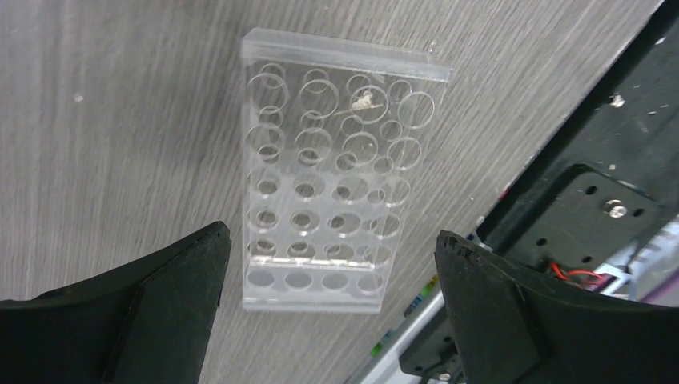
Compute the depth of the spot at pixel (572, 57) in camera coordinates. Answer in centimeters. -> roughly 16.1 cm
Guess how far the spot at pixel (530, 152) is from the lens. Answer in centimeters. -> roughly 18.6 cm
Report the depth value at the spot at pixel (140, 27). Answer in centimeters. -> roughly 13.9 cm
